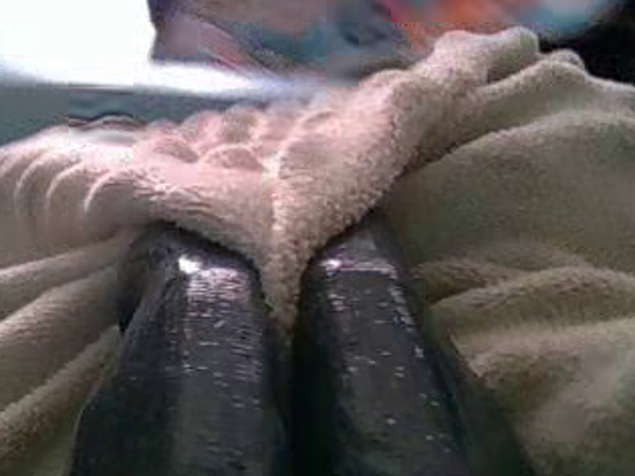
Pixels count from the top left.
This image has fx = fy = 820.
Question: Quick one: pixel (343, 430) or pixel (601, 186), which is farther out from the camera?
Answer: pixel (601, 186)

Question: Along the viewing direction, how far away is pixel (599, 196)? Give it in cm. Digits only.
Answer: 11.4

Question: Length of the straight line joining pixel (531, 164) and pixel (343, 430)? Give it in cm. Digits only.
Answer: 6.0

Question: Give me the range from the camera to pixel (303, 170). Give it in cm. Digits only.
Answer: 9.9

Question: Which one is closer up, pixel (136, 323) or pixel (531, 164)?
Answer: pixel (136, 323)

